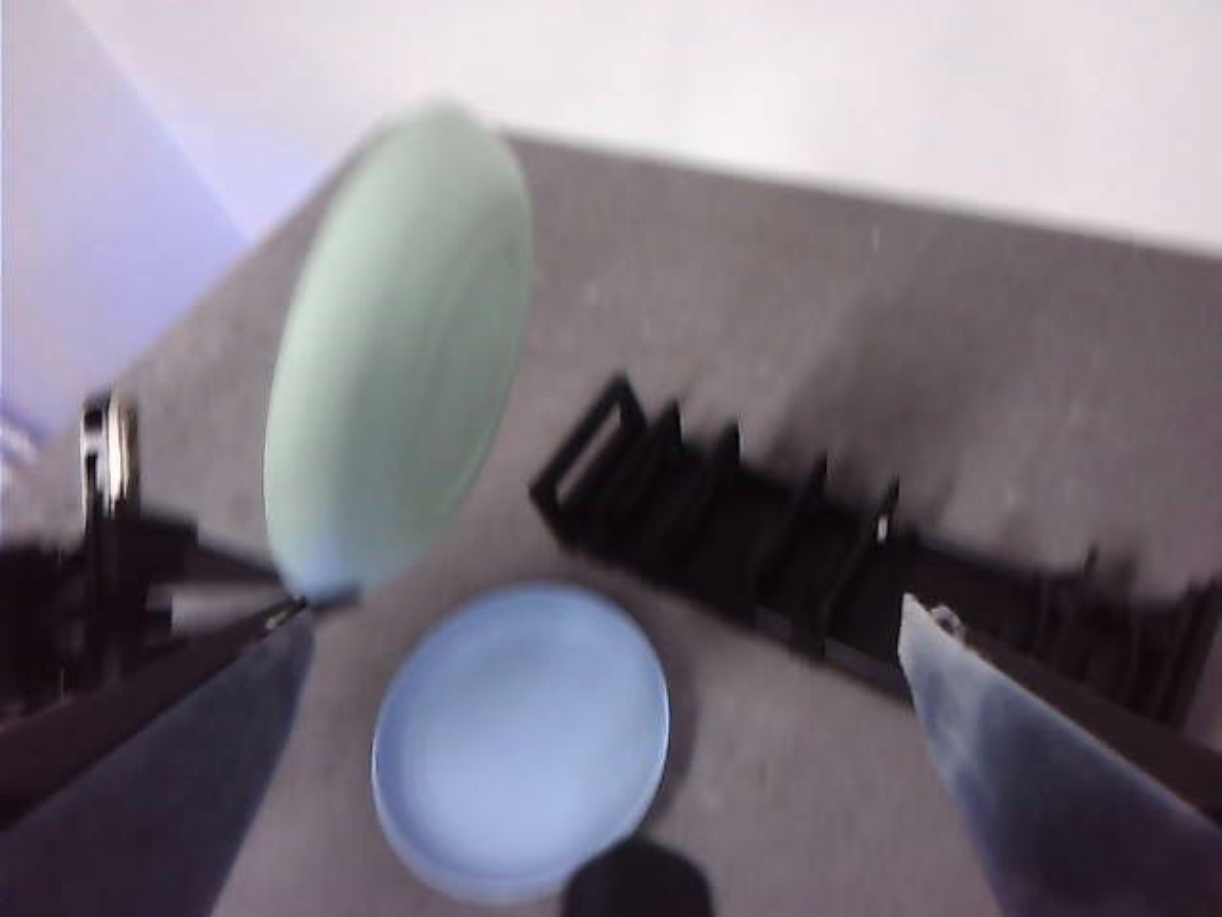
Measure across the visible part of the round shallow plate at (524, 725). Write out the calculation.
Actual size ≈ 20.3 cm
Edge pixels: (390, 841), (647, 642)
Apparent size = √((647 − 390)² + (841 − 642)²) = 325 px
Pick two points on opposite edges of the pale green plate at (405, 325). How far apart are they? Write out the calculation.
Actual size ≈ 20.7 cm
Edge pixels: (325, 598), (469, 117)
Apparent size = √((469 − 325)² + (598 − 117)²) = 502 px
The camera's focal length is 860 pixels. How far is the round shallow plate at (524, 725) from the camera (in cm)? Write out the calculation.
Distance = focal length × actual size / apparent size = 860 × 20.3 / 325 = 53.7 cm
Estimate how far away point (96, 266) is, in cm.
143.8
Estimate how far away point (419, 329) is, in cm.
32.9
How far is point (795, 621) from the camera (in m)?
0.560
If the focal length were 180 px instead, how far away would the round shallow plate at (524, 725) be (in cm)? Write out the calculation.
Distance = focal length × actual size / apparent size = 180 × 20.3 / 325 = 11.2 cm
